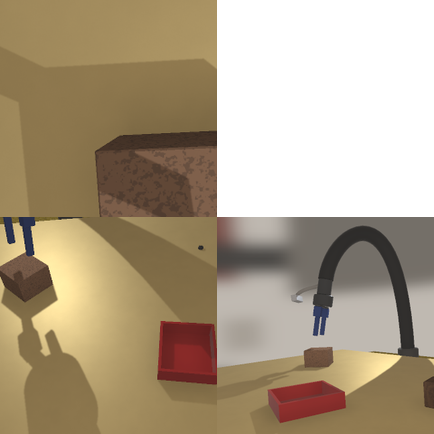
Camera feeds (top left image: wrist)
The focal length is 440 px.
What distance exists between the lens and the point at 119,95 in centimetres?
25.1

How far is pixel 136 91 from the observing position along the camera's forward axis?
24.9 centimetres

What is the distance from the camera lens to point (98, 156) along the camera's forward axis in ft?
0.626

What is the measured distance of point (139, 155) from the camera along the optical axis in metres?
0.187

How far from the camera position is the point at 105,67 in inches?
9.91

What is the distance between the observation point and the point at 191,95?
24.3 cm
